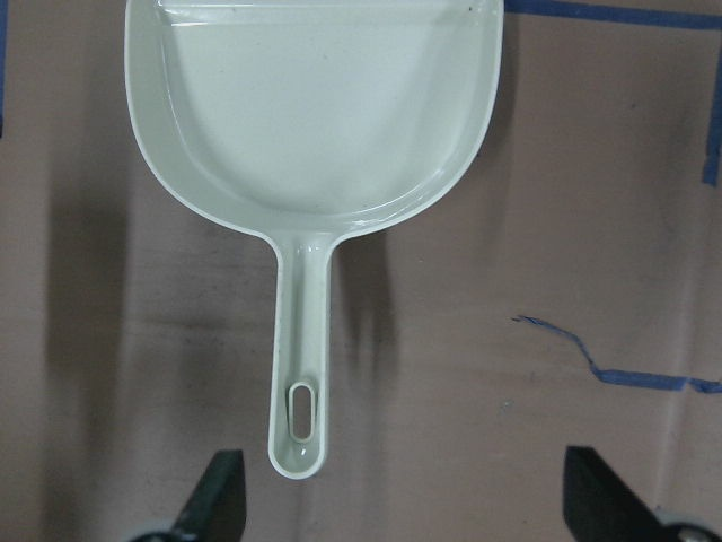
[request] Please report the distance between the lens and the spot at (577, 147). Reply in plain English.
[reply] It's roughly 34.7 cm from the lens.
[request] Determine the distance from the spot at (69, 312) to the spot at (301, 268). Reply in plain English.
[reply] Somewhere around 19.1 cm.
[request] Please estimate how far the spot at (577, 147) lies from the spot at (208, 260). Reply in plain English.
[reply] I'd say 26.0 cm.
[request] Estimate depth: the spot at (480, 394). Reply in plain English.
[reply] Estimated at 36.3 cm.
